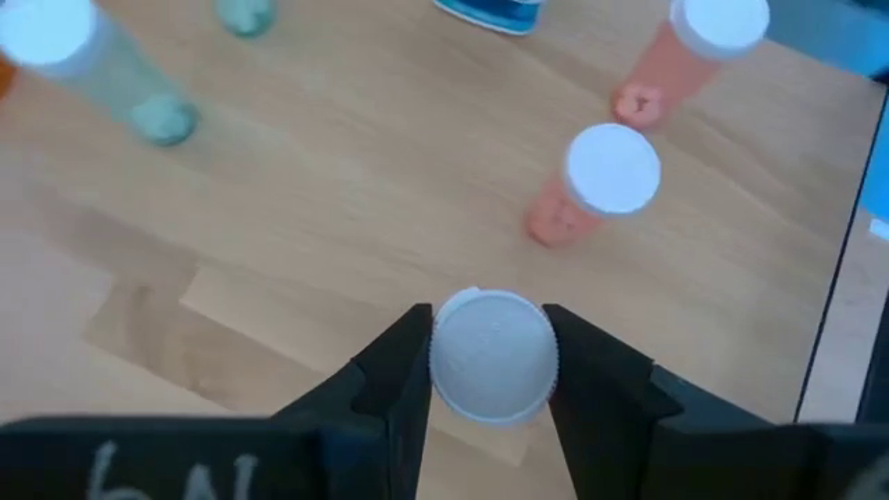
### Starting at the pink bottle at (x=600, y=188) in the picture, which horizontal direction leads toward the white-capped bottle at (x=65, y=42), left or right?
Left.

### Put a dot at the midpoint of the white-capped bottle at (x=65, y=42) and the white cap at (x=720, y=27): is the white-capped bottle at (x=65, y=42) to the dot's right or left?
Left.

### Which half of the photo, left or right, would you crop off to keep the white cap at (x=720, y=27)?
Left.

### Turn the image upside down: which of the pink bottle at (x=600, y=188) or the white-capped bottle at (x=65, y=42) would now appear higher?
The pink bottle.

### Which way should the pink bottle at (x=600, y=188) be pushed to move it toward the middle of the photo, right or left?
Left.

